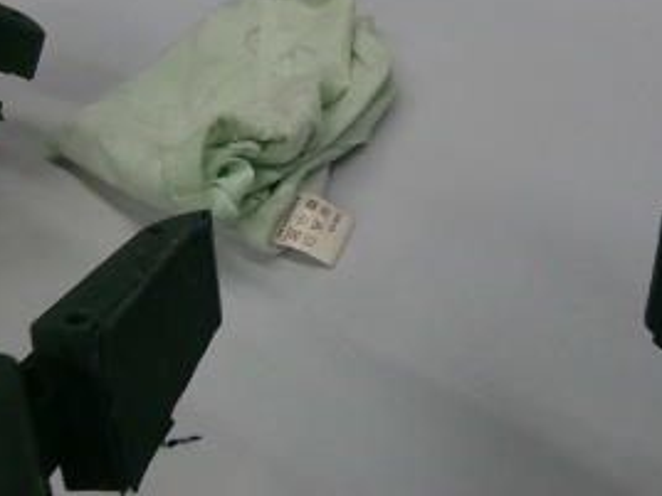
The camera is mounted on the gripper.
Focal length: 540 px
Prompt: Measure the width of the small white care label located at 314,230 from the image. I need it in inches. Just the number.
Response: 0.9

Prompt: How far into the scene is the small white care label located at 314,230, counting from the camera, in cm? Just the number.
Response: 17.5

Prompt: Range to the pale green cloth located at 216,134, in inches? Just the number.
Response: 6.6

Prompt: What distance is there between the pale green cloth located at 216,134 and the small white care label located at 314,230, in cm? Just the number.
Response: 4.3

